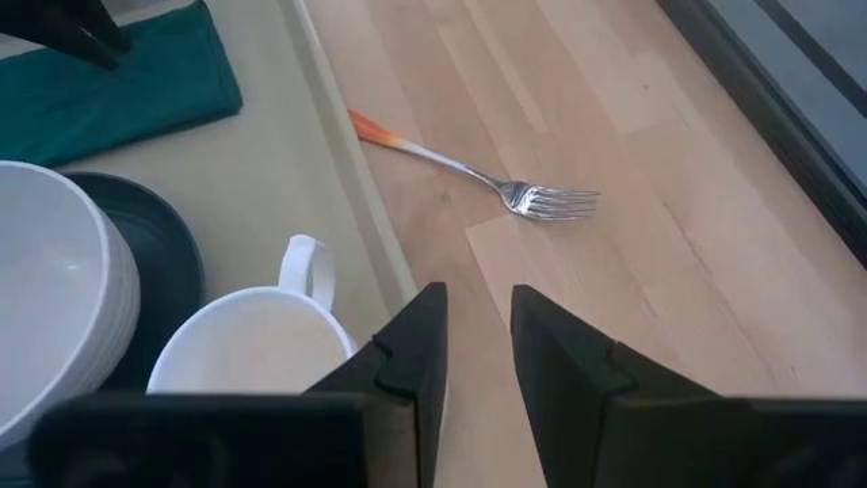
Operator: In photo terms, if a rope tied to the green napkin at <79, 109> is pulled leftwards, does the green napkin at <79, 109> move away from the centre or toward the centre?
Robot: Away from the centre.
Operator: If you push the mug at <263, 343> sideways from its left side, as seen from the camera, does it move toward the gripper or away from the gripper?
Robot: Toward the gripper.
